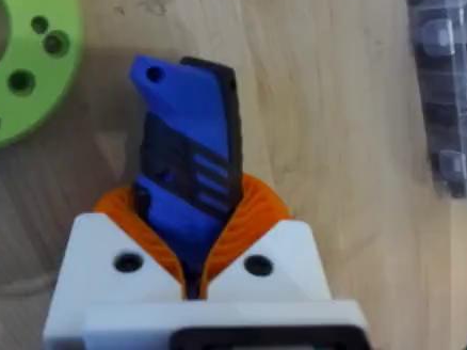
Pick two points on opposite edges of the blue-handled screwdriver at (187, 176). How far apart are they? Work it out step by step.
Physical size ≈ 4.4 cm
Edges: (138, 178), (241, 174)
Size in the image = √((241 − 138)² + (178 − 174)²) = 103 px
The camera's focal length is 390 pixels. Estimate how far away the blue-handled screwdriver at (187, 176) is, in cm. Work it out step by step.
Distance = focal length × physical size ÷ size in the image = 390 × 4.4 ÷ 103 = 16.7 cm
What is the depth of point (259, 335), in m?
0.097
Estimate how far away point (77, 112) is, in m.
0.174
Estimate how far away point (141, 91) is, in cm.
15.7
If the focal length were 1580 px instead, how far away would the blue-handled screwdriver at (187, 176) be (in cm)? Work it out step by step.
Distance = focal length × physical size ÷ size in the image = 1580 × 4.4 ÷ 103 = 67.5 cm
